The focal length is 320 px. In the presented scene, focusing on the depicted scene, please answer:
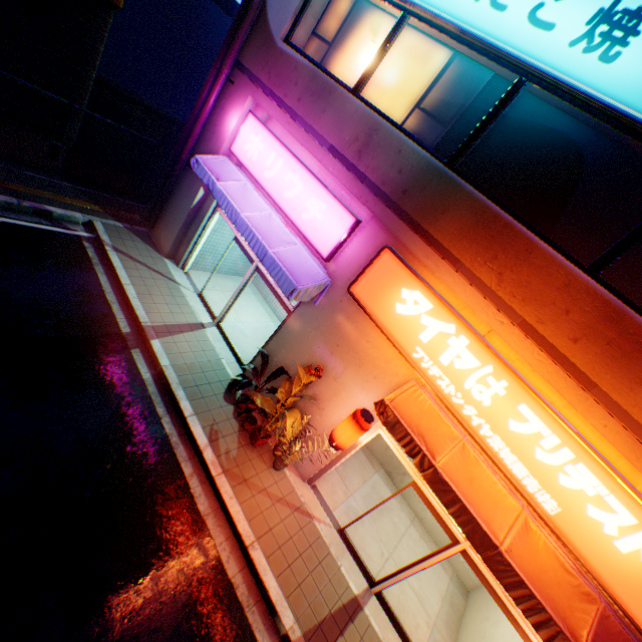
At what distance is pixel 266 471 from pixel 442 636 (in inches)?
205

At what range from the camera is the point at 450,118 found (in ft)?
19.7

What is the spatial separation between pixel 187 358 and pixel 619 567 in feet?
28.0

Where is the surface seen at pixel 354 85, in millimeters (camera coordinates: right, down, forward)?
(687, -4812, 6566)

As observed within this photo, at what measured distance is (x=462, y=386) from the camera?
5398mm

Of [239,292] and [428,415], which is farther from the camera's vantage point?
[239,292]

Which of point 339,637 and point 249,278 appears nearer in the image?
point 339,637

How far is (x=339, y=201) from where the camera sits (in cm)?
674

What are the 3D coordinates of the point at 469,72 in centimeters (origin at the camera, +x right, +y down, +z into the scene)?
(270, -449, 581)

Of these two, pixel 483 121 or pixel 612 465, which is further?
pixel 483 121

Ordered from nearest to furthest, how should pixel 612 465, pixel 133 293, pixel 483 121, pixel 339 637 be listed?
pixel 612 465, pixel 483 121, pixel 339 637, pixel 133 293

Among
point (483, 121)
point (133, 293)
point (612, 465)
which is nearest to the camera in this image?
point (612, 465)

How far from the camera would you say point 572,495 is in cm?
458

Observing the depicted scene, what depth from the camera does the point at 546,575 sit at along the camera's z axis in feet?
15.1

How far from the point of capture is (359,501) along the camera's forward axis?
26.9ft

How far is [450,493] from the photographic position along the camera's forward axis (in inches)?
192

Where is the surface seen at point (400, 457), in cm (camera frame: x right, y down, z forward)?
(157, 270, 634)

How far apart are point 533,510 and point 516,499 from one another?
30cm

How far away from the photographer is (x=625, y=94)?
4109 mm

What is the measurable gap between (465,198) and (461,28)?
8.90 feet

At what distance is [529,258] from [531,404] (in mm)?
2203

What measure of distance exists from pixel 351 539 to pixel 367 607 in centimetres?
115

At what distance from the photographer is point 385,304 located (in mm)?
6180
